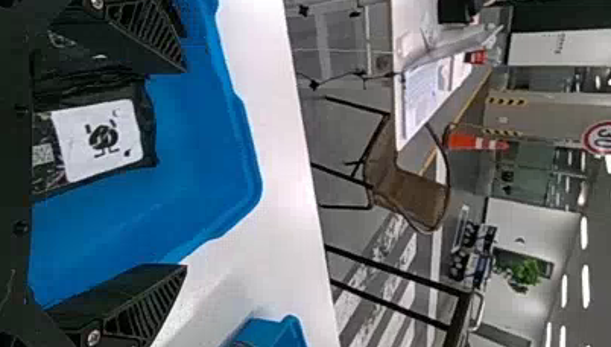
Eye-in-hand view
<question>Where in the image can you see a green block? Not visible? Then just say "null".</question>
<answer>null</answer>
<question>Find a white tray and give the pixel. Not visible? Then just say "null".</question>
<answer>null</answer>
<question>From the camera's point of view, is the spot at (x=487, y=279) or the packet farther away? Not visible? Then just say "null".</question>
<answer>spot at (x=487, y=279)</answer>
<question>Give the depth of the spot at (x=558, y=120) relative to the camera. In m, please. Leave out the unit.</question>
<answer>6.49</answer>
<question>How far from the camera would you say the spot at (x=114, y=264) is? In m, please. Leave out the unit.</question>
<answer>0.29</answer>
